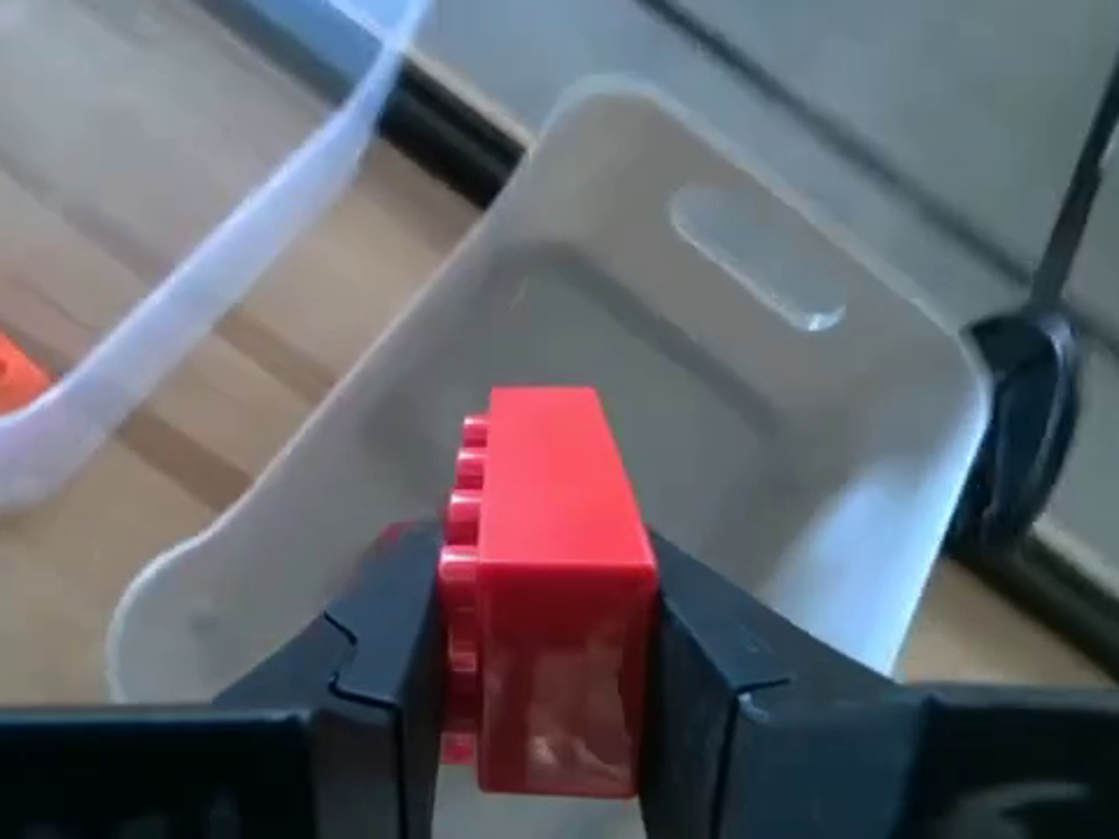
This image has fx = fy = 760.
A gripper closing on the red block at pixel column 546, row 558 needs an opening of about 2.3 cm.
